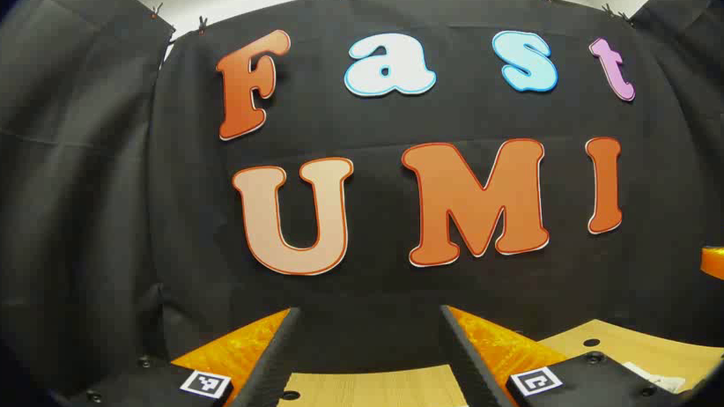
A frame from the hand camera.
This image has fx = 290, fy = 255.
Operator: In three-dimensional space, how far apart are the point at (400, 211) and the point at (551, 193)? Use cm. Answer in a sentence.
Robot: It comes to 35.9 centimeters.
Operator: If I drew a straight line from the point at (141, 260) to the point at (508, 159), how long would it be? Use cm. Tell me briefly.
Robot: Best guess: 97.5 centimeters.
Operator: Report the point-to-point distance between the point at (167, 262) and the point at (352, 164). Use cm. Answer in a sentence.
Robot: I'd say 61.4 centimeters.
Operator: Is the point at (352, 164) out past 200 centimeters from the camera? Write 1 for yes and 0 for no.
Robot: 0
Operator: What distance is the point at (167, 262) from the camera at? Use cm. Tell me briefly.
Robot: Around 65.3 centimeters.
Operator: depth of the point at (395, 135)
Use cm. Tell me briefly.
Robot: About 59.7 centimeters.
